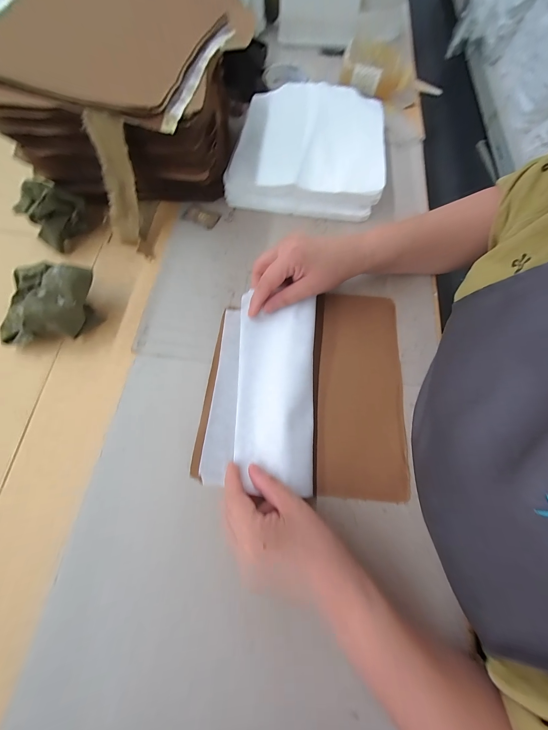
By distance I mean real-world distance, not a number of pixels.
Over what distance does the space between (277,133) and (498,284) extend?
1.289 feet

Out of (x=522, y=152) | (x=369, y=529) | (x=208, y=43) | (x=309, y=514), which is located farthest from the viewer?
(x=522, y=152)

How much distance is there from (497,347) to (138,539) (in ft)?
1.16

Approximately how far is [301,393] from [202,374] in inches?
4.59

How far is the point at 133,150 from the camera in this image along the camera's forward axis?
1.009 ft

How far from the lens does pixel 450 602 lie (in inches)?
9.30

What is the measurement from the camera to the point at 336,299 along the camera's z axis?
1.137 ft

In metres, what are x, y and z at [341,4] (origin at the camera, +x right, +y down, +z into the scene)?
(0.169, -0.896, 0.661)

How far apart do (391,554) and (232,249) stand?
15.62 inches

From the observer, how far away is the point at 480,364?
0.21 metres

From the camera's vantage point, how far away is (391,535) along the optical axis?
255 millimetres

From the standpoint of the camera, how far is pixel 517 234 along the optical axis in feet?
0.76

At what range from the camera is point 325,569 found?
0.619 ft

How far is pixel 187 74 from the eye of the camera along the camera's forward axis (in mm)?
292

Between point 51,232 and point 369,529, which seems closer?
point 369,529

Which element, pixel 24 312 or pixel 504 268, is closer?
pixel 504 268

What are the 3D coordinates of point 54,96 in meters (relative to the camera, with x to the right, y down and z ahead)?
(-0.219, -0.269, 0.266)

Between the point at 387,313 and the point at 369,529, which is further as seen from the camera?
the point at 387,313

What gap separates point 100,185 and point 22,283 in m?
0.17

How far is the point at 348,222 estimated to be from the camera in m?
0.39

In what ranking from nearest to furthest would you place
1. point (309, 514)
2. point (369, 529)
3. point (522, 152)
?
1. point (309, 514)
2. point (369, 529)
3. point (522, 152)

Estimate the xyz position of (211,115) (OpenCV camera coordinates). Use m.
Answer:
(-0.080, -0.319, 0.340)

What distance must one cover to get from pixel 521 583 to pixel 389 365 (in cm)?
20.7
